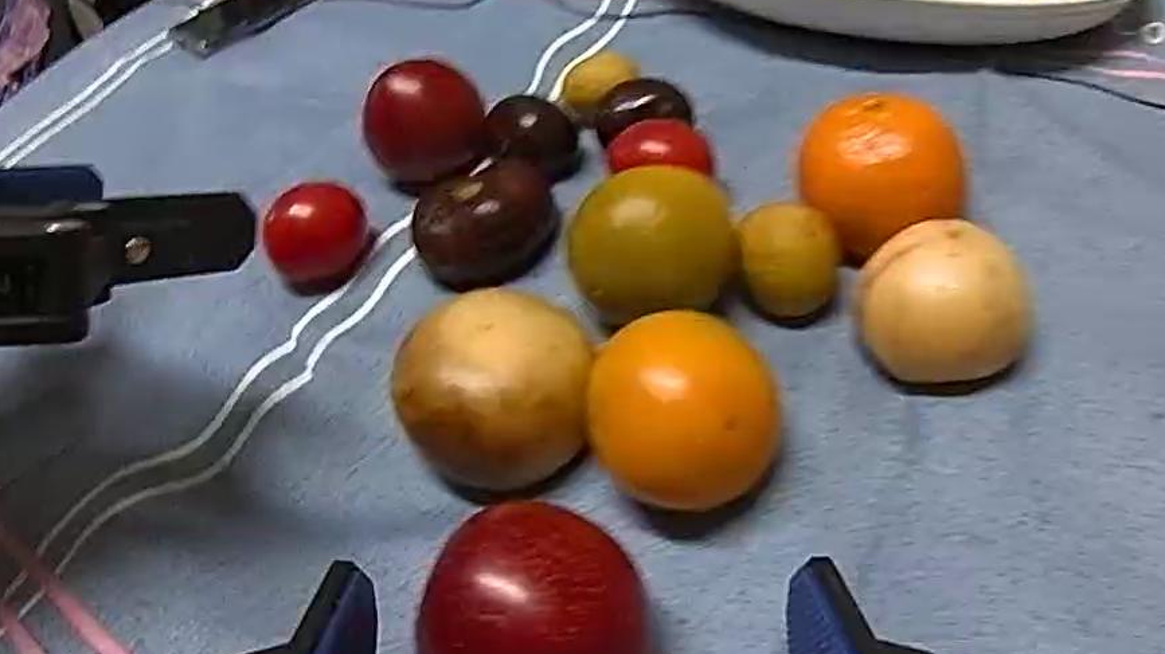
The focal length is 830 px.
- Printed on a clear overhead transparency and flipped over, which side of the large orange at 878,159 would the smooth orange fruit at 683,402 show up on, left or right? Return JSON.
- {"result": "right"}
- If paper is unrolled rightward across the image from beyond both, which of the smooth orange fruit at 683,402 or the large orange at 878,159 vanishes under it first? Return JSON.
- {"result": "the smooth orange fruit"}
